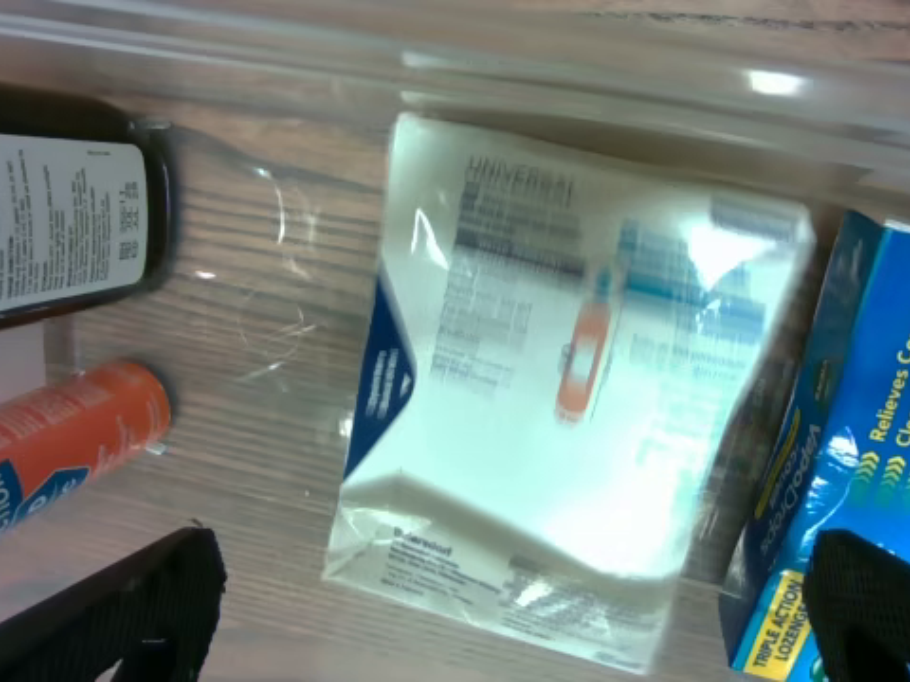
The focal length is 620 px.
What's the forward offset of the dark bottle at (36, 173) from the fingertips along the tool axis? 59 mm
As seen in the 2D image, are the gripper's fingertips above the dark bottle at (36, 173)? no
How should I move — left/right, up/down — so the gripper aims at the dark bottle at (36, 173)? 99 mm to the left / 49 mm up
